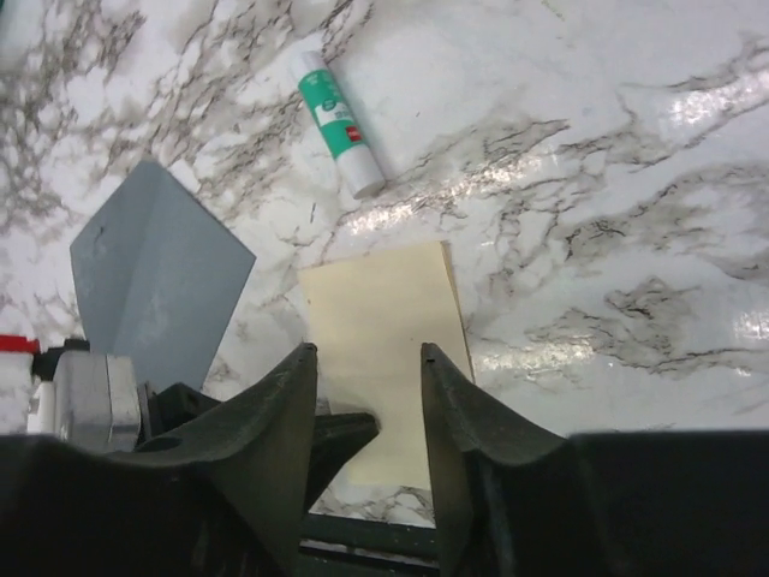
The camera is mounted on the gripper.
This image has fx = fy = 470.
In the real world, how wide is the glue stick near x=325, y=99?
18 mm
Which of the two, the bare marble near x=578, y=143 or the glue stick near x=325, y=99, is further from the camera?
The glue stick
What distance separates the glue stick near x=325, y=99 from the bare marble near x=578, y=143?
130 mm
